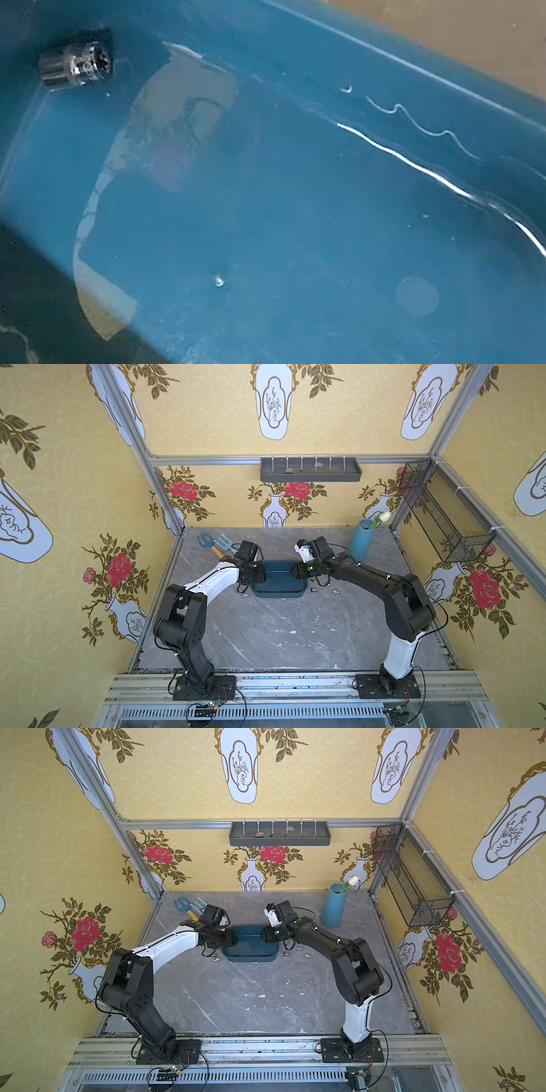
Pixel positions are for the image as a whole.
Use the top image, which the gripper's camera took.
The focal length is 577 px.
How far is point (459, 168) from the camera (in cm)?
17.7
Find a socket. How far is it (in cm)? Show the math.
Pixel: (76, 62)
Edges: (38, 72), (111, 52)
Size in pixels = √((111 − 38)² + (72 − 52)²) = 76 px
Physical size ≈ 3.2 cm
Depth = focal length × physical size / size in pixels = 577 × 3.2 / 76 = 24.3 cm
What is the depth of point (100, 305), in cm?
22.5
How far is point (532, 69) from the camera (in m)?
0.18
